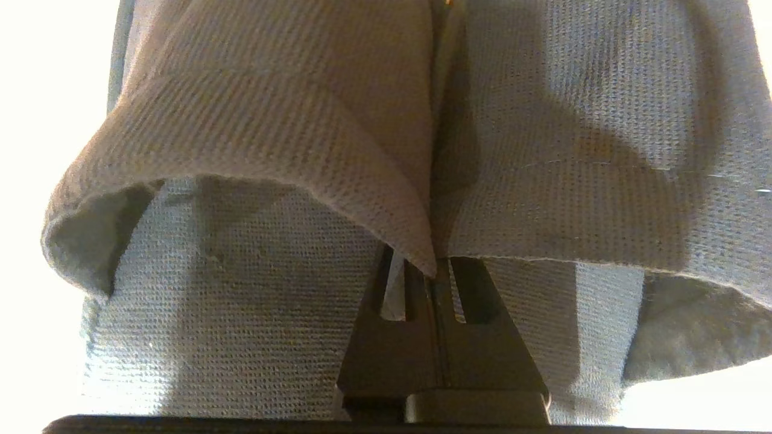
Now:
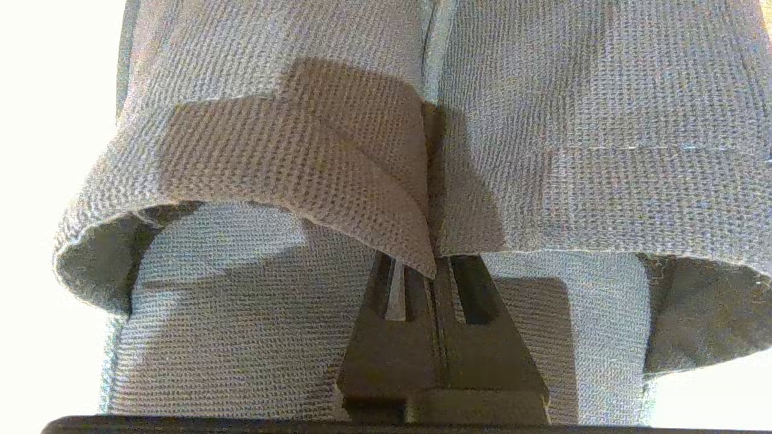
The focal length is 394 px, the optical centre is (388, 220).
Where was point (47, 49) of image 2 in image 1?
out of view
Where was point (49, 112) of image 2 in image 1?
out of view
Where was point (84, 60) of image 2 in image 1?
out of view
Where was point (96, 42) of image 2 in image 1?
out of view
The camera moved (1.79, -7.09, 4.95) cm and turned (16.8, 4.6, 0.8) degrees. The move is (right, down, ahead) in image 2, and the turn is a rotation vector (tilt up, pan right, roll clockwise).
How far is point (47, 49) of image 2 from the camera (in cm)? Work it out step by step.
Same point in image 1: out of view, so can't triangulate
Estimated depth ≈ 17.6 cm
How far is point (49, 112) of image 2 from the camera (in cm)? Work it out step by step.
Same point in image 1: out of view, so can't triangulate
Estimated depth ≈ 17.5 cm
